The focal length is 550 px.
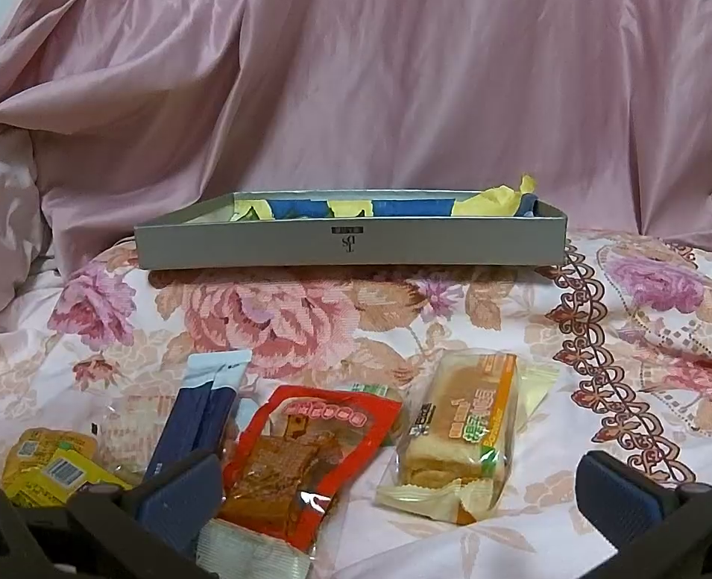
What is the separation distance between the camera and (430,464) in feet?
0.86

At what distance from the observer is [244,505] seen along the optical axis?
245 millimetres

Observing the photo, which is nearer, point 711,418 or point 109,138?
point 711,418

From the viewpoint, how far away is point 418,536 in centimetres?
26.0

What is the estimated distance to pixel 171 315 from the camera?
46.0 centimetres

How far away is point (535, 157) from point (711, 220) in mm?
321

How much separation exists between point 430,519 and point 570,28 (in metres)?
0.66

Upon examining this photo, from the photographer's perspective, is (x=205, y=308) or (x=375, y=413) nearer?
(x=375, y=413)

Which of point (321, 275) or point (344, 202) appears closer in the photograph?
point (321, 275)

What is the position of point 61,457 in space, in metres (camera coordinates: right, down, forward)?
(-0.173, 0.094, 0.277)

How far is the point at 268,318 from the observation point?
1.462ft

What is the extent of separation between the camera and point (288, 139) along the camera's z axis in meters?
0.72

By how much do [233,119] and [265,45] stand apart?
9.8 cm

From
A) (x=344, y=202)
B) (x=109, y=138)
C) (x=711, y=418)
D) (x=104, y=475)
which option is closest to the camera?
(x=104, y=475)

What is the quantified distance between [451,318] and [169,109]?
380mm

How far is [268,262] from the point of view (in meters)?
0.43

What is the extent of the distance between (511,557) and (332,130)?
1.966 feet

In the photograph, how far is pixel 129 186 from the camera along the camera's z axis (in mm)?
611

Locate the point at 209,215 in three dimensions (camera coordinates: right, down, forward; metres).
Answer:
(-0.165, -0.084, 0.603)

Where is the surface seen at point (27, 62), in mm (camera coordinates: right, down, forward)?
(-417, -290, 567)

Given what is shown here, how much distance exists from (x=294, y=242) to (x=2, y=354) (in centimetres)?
29.9

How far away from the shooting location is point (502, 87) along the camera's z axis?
670mm

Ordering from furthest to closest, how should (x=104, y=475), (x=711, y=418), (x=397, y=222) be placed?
(x=397, y=222) → (x=711, y=418) → (x=104, y=475)
